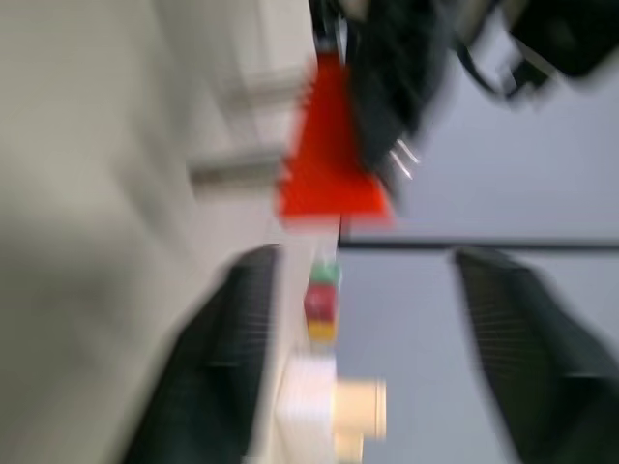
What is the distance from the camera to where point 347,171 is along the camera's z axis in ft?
0.366

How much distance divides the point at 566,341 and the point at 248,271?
0.198 ft

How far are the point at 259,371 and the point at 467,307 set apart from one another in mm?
53

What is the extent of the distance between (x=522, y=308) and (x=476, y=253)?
27mm

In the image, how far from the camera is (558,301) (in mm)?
71

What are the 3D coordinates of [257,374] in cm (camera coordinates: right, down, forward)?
(-1.0, 2.9, 7.7)

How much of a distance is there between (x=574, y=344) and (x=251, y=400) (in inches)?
2.27

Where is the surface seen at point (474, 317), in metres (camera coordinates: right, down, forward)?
(0.040, 0.020, 0.089)

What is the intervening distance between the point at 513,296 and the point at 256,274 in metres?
0.051

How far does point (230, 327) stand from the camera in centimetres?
6.8

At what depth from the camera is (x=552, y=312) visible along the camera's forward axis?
0.226 feet

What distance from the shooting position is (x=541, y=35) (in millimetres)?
147

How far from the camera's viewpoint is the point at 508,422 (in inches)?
2.88

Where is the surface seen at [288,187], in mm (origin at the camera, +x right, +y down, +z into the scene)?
(-5, -13, 114)

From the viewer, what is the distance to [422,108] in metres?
0.104

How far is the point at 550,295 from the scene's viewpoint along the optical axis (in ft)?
0.238

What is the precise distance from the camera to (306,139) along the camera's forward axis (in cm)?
11.9
